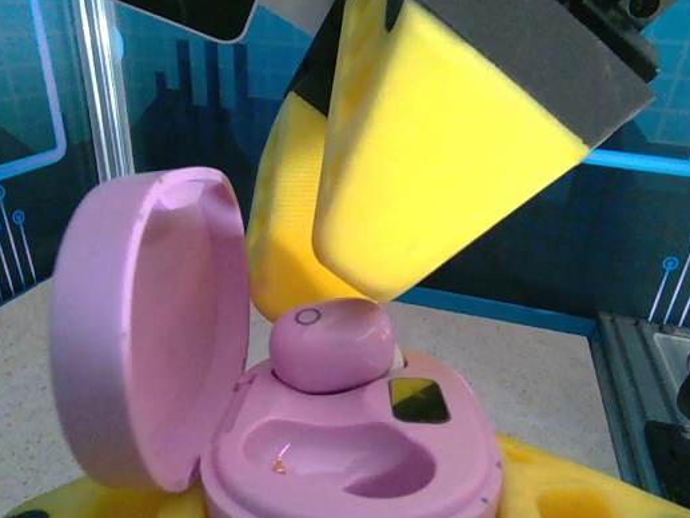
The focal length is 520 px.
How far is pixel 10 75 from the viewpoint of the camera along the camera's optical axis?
62.2 centimetres

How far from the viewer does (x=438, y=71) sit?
70 millimetres

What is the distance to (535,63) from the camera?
0.076 meters

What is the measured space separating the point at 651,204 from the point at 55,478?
0.678 meters

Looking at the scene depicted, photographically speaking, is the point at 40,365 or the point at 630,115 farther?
the point at 40,365

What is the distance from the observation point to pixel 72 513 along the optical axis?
0.196 feet

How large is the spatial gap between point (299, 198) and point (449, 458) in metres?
0.065

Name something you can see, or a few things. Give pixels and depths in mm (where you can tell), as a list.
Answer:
- earbud (330, 343): 79 mm
- open pink charging case (359, 486)

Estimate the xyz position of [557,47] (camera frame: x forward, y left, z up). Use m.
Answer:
(0.081, -0.033, 0.033)

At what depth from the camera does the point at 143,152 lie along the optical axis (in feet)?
2.606

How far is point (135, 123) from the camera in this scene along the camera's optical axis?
2.550 feet

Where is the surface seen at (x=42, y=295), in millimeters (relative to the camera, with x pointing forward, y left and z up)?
(661, 389, -47)

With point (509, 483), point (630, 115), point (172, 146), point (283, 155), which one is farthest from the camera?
point (172, 146)

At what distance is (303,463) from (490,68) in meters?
0.058

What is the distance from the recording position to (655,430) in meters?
0.481

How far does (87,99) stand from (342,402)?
2.621ft

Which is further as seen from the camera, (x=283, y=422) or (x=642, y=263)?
(x=642, y=263)

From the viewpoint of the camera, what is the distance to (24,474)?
411 mm
